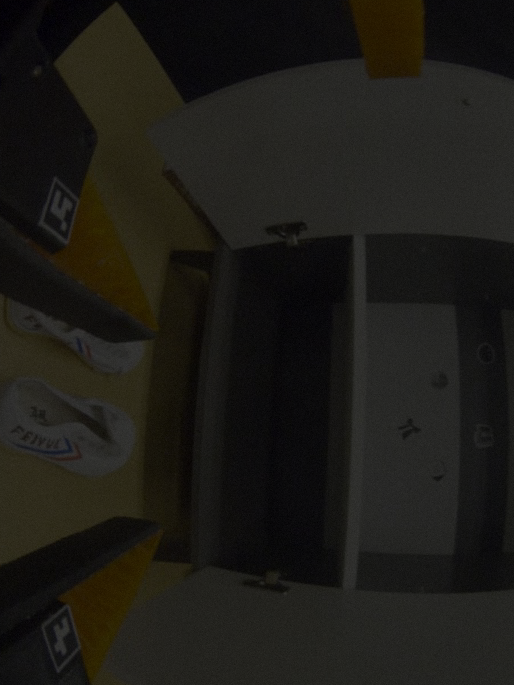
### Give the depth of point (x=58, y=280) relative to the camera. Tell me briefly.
8.9cm, roughly.

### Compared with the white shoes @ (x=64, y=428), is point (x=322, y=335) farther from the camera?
Yes.

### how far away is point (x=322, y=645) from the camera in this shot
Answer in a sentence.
I'd say 21.4cm.

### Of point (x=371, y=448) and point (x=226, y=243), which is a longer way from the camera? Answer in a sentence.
That would be point (x=371, y=448).

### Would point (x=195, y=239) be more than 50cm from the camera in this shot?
Yes.

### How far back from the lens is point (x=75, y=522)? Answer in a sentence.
I'd say 33.4cm.

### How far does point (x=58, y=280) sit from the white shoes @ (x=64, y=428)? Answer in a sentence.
My estimate is 27.2cm.

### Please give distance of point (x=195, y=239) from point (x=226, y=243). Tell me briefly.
Around 16.7cm, point to point.

